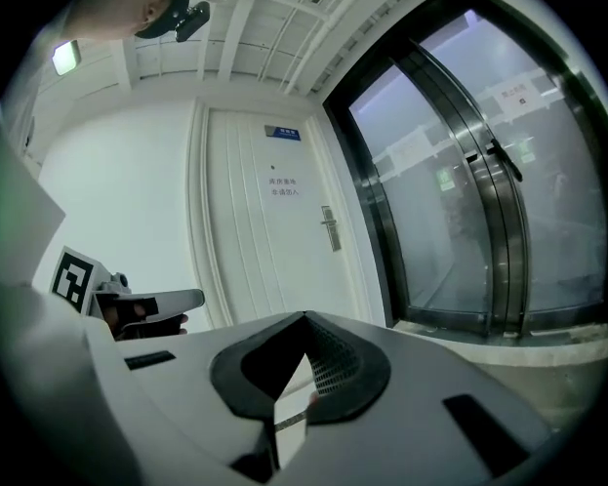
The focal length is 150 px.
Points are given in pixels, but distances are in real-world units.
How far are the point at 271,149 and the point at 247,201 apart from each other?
1.460 ft

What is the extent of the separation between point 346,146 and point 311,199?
705 mm

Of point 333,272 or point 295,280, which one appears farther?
point 333,272

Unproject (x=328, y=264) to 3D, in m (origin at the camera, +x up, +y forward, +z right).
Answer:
(-0.149, 0.983, 0.165)

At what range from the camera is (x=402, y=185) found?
943 millimetres

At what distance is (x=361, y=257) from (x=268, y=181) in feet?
2.820

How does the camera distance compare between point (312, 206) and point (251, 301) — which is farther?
point (312, 206)

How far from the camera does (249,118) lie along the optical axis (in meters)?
0.865

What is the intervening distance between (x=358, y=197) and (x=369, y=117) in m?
0.755

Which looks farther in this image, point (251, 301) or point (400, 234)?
point (400, 234)

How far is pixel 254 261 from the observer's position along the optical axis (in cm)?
77.0

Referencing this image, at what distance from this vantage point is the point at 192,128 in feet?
2.059

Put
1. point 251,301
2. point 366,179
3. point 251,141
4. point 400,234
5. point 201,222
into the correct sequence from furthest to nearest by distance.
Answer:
point 366,179, point 400,234, point 251,141, point 251,301, point 201,222

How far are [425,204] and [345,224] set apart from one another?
0.594 m

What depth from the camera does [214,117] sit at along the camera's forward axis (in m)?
0.743

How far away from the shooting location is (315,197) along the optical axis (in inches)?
40.15

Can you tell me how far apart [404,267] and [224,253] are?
128.3 cm

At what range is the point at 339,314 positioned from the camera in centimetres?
96.5

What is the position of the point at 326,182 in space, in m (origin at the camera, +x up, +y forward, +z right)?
(0.460, 1.069, 0.172)

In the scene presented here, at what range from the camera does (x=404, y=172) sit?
0.899m

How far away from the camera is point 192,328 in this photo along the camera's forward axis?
1.777ft

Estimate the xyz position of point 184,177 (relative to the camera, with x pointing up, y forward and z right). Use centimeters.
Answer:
(33.9, 60.4, -62.1)

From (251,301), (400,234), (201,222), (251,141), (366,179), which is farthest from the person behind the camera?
(366,179)
